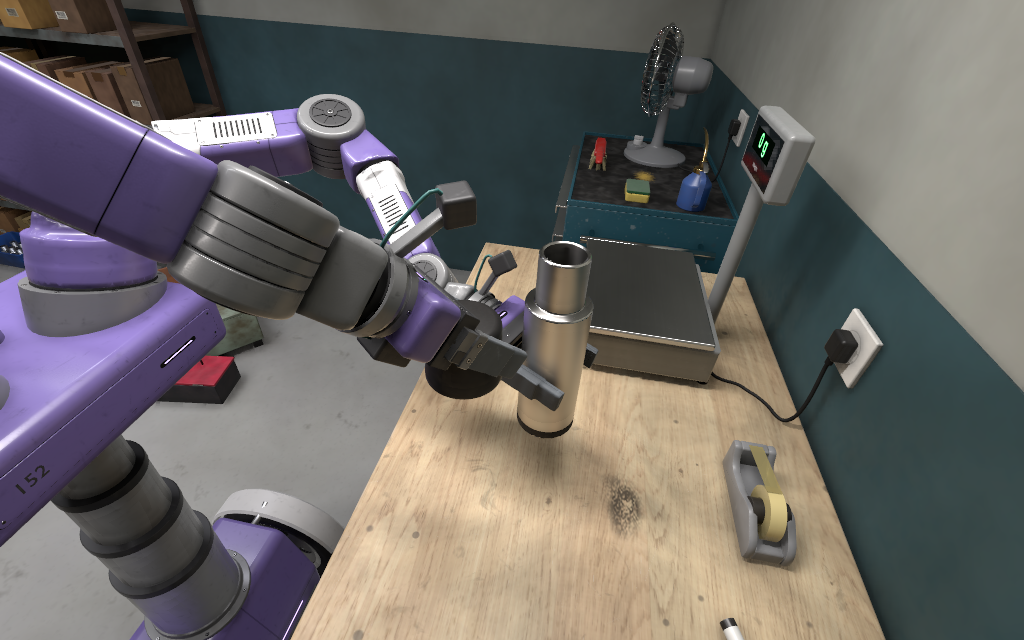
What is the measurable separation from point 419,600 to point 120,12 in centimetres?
249.7

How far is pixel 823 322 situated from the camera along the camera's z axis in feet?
2.525

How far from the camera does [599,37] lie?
196.8cm

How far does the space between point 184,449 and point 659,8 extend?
2487 mm

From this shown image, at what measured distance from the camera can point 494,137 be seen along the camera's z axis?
2293mm

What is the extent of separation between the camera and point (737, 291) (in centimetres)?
109.2

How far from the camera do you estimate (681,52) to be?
1.446 meters

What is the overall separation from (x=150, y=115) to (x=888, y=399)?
278.3 centimetres

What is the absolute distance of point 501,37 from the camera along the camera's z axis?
203.5cm

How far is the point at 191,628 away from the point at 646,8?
2.398 m

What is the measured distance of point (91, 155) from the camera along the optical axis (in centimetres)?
21.3

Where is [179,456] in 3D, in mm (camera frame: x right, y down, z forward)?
(-1203, 494, 1695)

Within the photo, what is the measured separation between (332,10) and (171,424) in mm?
1880

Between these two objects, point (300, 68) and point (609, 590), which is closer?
point (609, 590)

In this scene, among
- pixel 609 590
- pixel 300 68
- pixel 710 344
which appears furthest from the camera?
pixel 300 68

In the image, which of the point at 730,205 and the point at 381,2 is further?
the point at 381,2

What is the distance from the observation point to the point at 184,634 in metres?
0.932

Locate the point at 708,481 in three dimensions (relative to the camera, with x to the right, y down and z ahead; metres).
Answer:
(0.286, 0.235, 0.682)

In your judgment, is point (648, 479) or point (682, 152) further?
point (682, 152)

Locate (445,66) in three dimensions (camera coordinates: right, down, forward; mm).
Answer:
(-304, -1159, 2143)

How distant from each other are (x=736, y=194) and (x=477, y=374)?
46.79 inches

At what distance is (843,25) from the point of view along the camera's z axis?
864 millimetres

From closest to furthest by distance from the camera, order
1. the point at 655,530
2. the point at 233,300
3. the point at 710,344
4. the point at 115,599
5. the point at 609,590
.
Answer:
the point at 233,300, the point at 609,590, the point at 655,530, the point at 710,344, the point at 115,599
